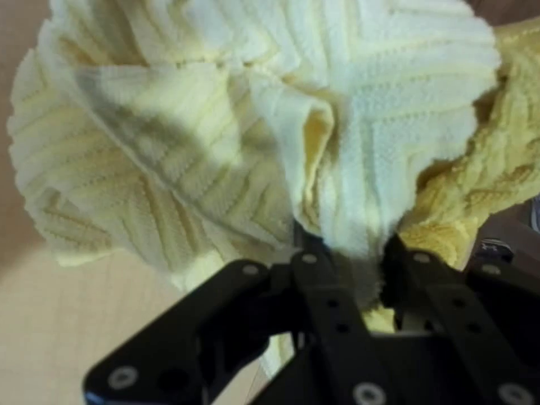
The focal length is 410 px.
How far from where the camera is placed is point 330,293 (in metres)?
0.102

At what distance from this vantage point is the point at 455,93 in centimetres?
12.9

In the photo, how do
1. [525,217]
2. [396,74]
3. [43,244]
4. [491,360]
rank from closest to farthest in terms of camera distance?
[491,360] < [396,74] < [43,244] < [525,217]

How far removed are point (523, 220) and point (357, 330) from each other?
4.485ft

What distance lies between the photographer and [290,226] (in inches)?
5.53

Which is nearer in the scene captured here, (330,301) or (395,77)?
(330,301)

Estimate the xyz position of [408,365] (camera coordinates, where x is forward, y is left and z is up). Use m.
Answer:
(0.086, -0.029, -0.034)

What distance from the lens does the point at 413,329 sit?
0.114m

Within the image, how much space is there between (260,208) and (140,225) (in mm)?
43

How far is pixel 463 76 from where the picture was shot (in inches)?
5.06

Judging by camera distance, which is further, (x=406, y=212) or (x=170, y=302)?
(x=170, y=302)

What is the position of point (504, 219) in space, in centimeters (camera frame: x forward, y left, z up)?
(122.8, -69.8, -5.1)

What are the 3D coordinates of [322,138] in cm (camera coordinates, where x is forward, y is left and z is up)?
(13.0, -1.6, 2.0)

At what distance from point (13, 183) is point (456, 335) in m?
0.190

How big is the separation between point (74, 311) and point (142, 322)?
1.42 inches

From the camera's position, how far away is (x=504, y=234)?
1.245 m

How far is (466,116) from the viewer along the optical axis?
13.2cm

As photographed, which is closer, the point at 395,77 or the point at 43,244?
the point at 395,77

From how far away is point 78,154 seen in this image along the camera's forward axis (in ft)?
0.475

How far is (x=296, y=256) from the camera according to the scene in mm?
132

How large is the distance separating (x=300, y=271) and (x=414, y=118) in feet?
0.194

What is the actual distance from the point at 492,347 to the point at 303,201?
6.9 cm

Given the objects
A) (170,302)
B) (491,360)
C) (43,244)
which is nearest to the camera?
(491,360)
